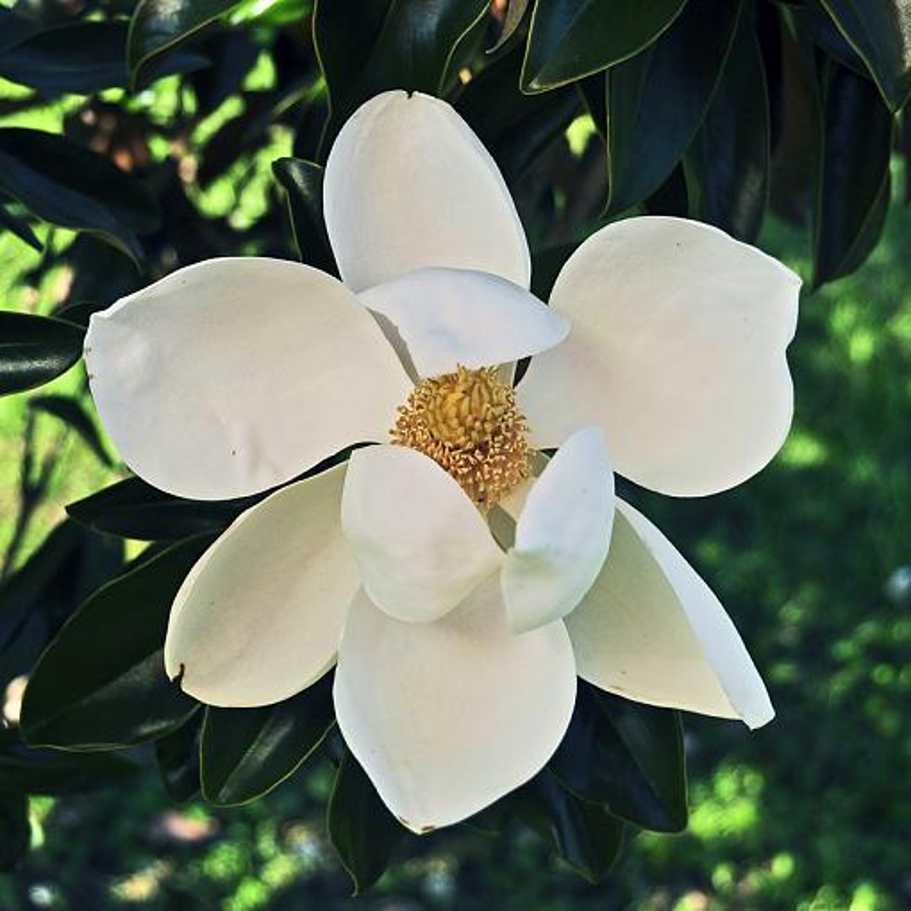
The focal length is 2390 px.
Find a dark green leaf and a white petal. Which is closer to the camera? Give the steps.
Dark green leaf: pixel (735, 143), depth ≈ 75.3 cm
White petal: pixel (240, 376), depth ≈ 65.8 cm
Comparison: 65.8 < 75.3
Closer to the camera: white petal
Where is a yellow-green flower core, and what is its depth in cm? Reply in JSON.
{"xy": [468, 431], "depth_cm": 67.6}
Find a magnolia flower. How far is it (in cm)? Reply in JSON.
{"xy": [451, 461], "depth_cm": 67.3}
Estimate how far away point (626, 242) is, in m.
0.644
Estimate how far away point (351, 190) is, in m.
0.664
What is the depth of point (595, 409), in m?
0.671
